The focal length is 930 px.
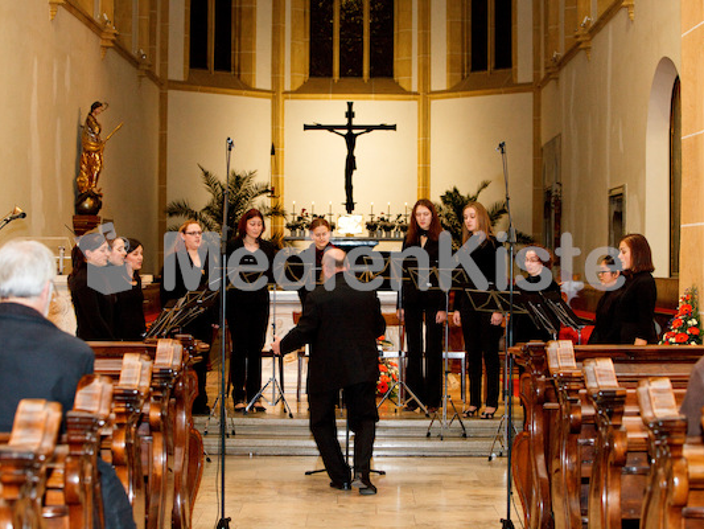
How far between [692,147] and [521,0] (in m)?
9.96

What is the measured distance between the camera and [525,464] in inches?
193

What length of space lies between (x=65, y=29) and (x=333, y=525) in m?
8.19

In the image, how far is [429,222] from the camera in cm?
723

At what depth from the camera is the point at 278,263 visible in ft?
22.4

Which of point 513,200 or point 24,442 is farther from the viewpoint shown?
point 513,200

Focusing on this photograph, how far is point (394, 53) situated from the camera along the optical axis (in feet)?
57.6

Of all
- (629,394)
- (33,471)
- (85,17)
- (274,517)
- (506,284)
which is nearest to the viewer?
(33,471)

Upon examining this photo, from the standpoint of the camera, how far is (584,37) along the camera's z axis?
1239cm

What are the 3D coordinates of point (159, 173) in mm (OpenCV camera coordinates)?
(-3343, -1568, 16082)

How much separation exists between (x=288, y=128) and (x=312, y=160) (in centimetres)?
73

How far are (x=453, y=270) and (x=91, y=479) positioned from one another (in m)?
4.34

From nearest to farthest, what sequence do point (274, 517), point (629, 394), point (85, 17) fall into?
point (629, 394) → point (274, 517) → point (85, 17)

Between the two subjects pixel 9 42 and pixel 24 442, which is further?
pixel 9 42

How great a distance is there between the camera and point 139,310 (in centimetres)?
623

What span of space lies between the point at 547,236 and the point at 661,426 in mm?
13237

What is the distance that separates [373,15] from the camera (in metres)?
17.7

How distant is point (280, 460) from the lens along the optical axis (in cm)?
662

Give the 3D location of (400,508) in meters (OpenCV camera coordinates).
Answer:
(0.28, 1.41, 5.39)

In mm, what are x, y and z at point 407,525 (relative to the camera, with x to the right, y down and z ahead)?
(302, 1419, 5052)

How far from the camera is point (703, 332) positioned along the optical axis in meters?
6.89

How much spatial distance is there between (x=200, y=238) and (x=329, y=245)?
40.4 inches
